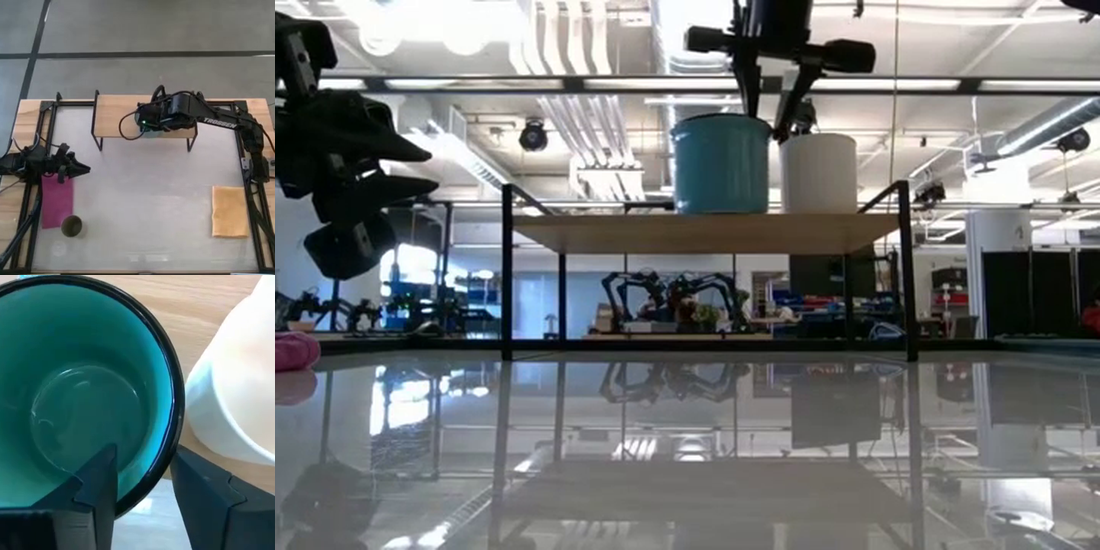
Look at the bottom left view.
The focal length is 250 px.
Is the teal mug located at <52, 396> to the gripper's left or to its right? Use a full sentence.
To center on the teal mug located at <52, 396>, the arm must translate left.
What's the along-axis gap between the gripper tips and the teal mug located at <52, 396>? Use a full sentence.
The approach depth from the fingertips to the teal mug located at <52, 396> is about 5 cm.
